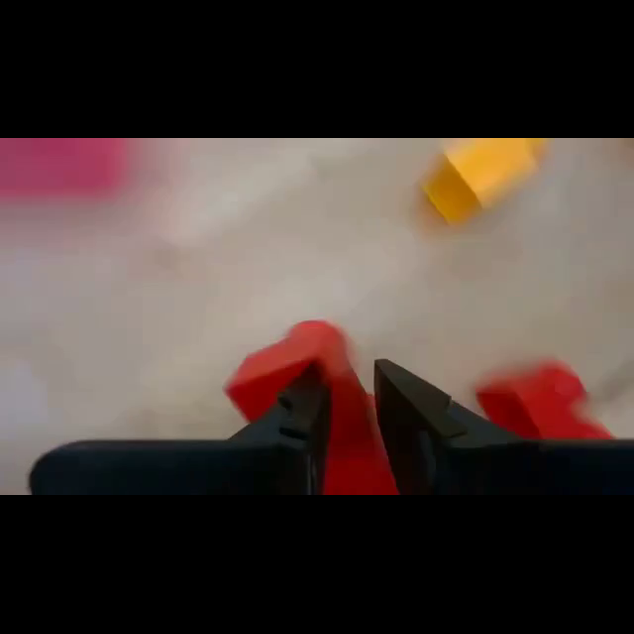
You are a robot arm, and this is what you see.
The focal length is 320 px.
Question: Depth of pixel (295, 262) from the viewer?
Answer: 17.6 centimeters.

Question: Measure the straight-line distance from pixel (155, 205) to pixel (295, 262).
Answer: 8.3 centimeters.

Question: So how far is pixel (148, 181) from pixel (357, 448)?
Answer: 17.4 centimeters.

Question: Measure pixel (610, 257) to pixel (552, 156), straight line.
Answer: 6.9 centimeters.

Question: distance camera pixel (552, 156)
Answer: 19.1 centimeters.

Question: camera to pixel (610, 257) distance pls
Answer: 18.6 centimeters.

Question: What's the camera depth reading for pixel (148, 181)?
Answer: 17.5 centimeters.

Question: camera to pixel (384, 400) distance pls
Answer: 9.0 centimeters.

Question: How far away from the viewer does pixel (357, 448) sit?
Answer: 10.4 centimeters.

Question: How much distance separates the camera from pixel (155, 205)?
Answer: 17.4 centimeters.

